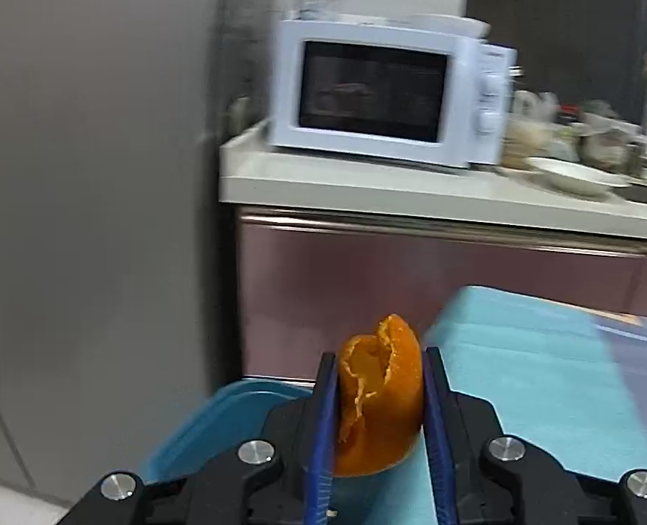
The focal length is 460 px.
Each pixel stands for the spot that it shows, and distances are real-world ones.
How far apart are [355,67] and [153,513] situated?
2.793 feet

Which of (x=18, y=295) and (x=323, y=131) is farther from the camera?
(x=323, y=131)

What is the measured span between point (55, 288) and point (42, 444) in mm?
425

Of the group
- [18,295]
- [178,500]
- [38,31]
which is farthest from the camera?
[18,295]

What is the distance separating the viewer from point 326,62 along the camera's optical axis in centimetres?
81.5

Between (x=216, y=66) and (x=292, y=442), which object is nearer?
(x=292, y=442)

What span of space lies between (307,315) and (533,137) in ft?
2.127

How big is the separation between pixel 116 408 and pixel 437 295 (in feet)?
2.044

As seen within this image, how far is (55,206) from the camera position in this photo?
624 millimetres

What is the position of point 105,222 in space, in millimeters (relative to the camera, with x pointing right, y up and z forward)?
(-329, 57, 634)

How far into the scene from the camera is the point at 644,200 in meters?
0.922

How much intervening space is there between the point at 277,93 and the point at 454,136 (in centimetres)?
35.0

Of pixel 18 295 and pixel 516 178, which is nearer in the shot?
pixel 18 295

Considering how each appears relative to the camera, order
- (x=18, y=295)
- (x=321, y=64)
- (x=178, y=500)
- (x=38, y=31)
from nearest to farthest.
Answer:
1. (x=178, y=500)
2. (x=38, y=31)
3. (x=18, y=295)
4. (x=321, y=64)

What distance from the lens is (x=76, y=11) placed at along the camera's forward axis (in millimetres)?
519

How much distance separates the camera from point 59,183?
610mm

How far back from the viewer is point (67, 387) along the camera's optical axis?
75.4cm

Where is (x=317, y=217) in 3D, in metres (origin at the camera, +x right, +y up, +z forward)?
(-0.010, 0.070, 0.725)

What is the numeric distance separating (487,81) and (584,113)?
1.887ft

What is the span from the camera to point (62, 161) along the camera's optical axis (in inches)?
23.58

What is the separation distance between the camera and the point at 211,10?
1.754 ft

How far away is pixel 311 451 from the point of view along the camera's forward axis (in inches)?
3.25

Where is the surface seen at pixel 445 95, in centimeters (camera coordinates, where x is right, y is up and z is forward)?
(22.0, 31.0, 78.9)
